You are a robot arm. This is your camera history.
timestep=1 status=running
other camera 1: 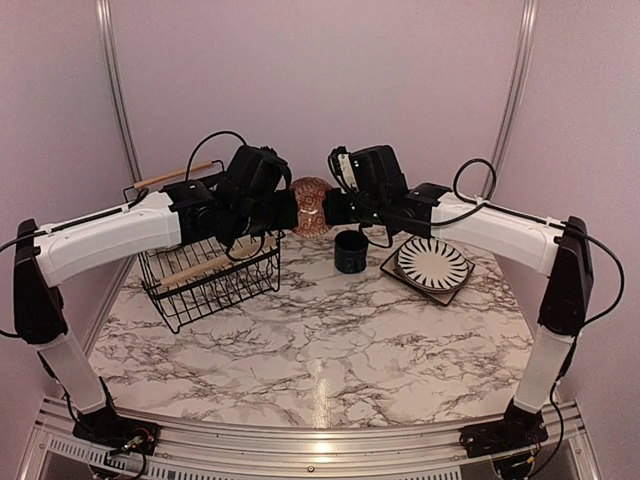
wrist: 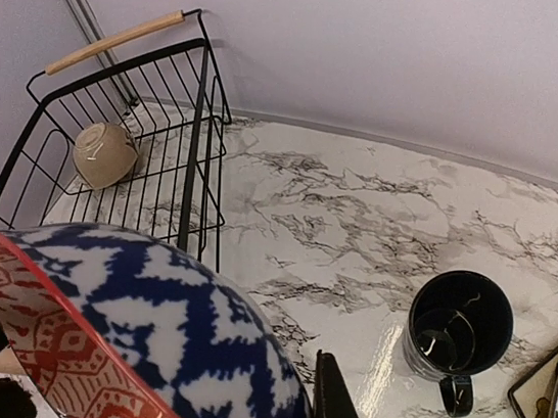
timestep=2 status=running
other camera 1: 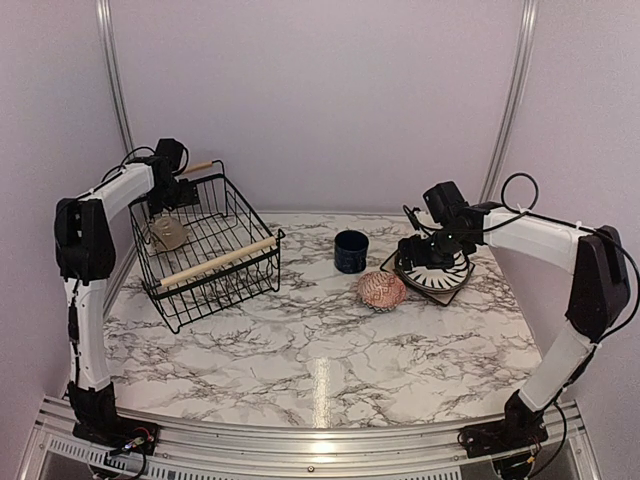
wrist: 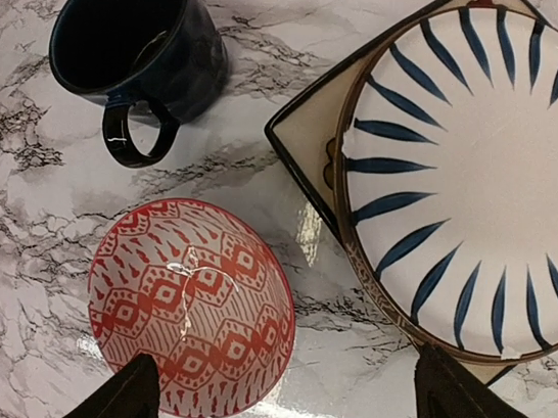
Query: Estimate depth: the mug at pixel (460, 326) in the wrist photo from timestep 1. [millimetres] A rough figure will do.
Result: Roughly 307 mm.
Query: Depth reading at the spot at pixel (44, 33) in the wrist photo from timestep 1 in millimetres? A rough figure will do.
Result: Somewhere near 494 mm.
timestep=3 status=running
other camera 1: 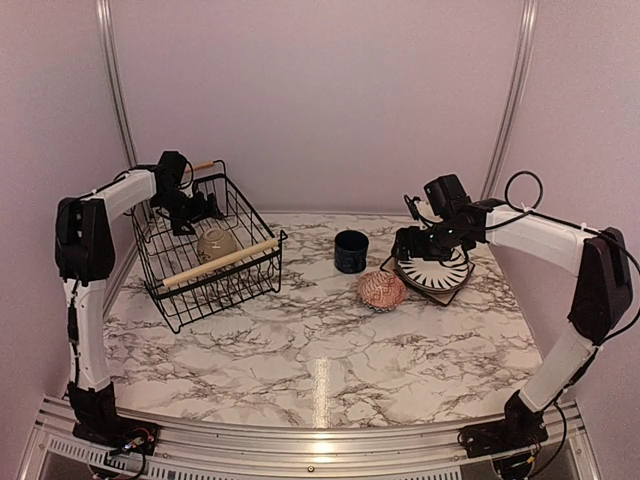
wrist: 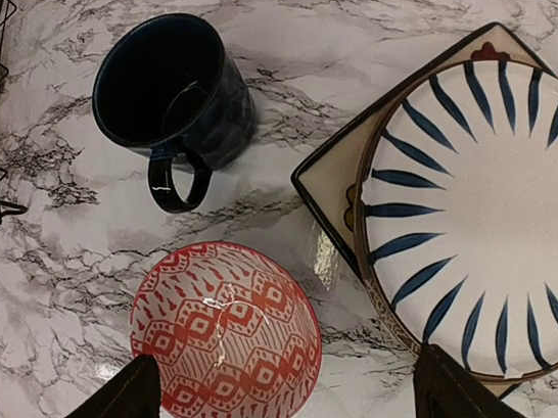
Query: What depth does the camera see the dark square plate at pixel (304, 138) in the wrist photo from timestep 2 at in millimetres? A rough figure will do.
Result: It's 198 mm away.
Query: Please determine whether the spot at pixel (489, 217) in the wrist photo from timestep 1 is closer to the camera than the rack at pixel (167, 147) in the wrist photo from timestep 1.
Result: Yes
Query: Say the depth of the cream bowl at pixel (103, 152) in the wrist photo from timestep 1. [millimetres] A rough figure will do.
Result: Depth: 478 mm.
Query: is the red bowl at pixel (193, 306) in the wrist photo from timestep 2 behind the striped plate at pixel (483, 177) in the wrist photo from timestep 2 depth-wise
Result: Yes
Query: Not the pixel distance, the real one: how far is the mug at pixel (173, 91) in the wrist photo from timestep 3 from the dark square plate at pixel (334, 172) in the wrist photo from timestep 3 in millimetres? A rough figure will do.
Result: It comes to 141 mm.
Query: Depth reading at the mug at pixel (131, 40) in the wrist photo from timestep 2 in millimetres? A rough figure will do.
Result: It's about 213 mm away.
